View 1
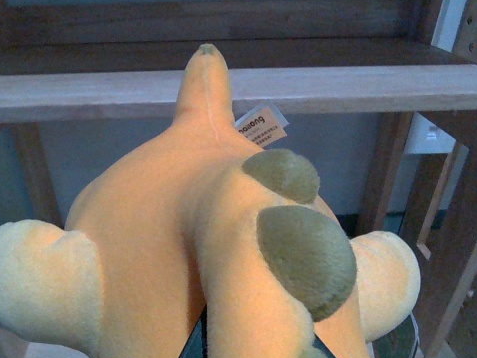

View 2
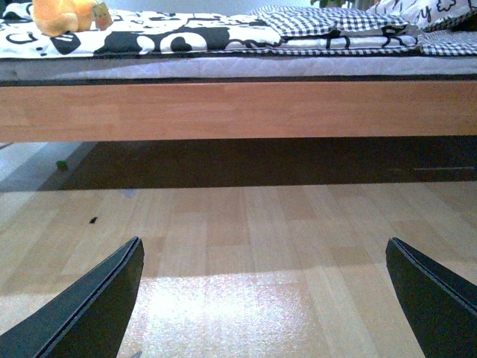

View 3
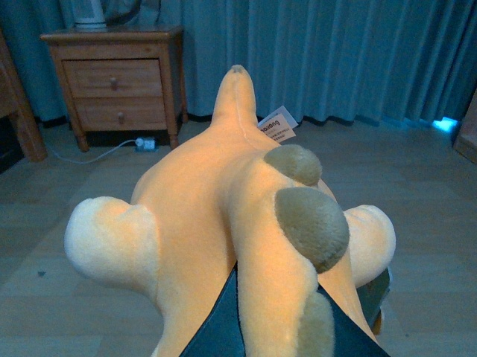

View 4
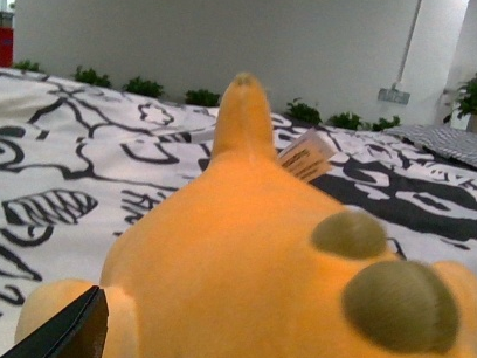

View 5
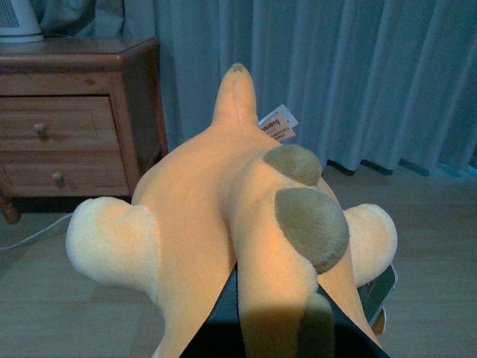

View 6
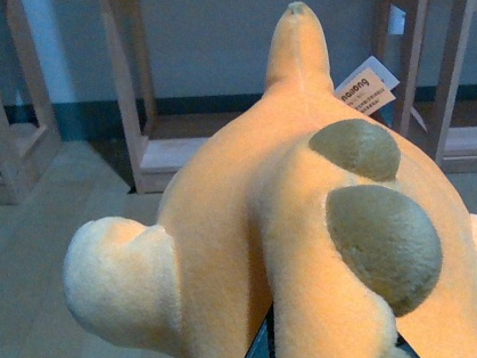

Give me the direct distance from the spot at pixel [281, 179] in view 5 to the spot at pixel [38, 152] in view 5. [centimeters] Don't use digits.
ninety-five centimetres
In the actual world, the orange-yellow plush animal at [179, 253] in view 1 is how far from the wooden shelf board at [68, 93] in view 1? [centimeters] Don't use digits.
thirty-six centimetres
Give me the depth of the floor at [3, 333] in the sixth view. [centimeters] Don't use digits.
seventy-nine centimetres
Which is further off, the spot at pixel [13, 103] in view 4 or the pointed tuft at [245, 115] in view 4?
the spot at pixel [13, 103] in view 4
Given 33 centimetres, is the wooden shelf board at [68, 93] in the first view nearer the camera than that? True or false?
false
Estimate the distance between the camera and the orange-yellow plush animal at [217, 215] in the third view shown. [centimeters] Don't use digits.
twelve centimetres
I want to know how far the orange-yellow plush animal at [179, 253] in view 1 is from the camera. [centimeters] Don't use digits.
twelve centimetres
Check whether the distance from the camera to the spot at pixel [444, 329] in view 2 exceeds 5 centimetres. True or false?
true
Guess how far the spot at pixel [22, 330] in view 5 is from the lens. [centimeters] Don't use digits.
sixty-six centimetres
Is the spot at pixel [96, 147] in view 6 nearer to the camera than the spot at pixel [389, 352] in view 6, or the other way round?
the spot at pixel [389, 352] in view 6
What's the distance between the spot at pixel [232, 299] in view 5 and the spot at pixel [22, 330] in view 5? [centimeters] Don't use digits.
eighty-two centimetres
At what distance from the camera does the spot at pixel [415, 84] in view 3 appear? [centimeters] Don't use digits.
one hundred fifty-five centimetres
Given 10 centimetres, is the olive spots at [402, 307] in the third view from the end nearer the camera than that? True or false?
true
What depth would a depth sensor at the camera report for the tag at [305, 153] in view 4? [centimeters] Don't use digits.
twenty-six centimetres
